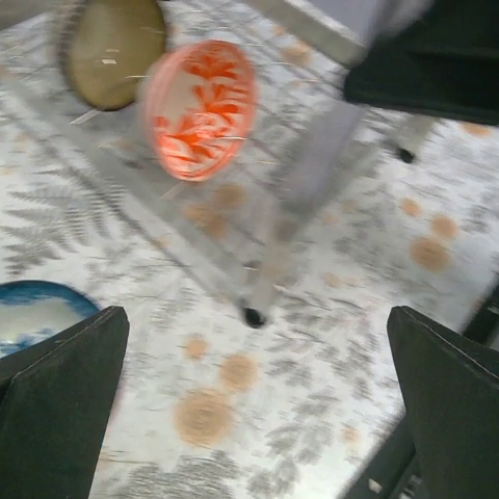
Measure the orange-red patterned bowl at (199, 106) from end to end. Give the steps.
Physical size ≈ 11.2 cm
Opposite edges: (199, 43), (199, 180)
Size in pixels = 180 - 43 = 137 px
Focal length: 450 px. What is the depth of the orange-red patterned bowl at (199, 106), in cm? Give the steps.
Distance from the camera = focal length * physical size / size in pixels = 450 * 11.2 / 137 = 36.8 cm
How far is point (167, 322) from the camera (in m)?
0.361
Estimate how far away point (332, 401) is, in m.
0.348
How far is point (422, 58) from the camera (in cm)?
19.3
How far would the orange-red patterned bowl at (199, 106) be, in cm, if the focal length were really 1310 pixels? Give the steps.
Distance from the camera = focal length * physical size / size in pixels = 1310 * 11.2 / 137 = 107.1 cm
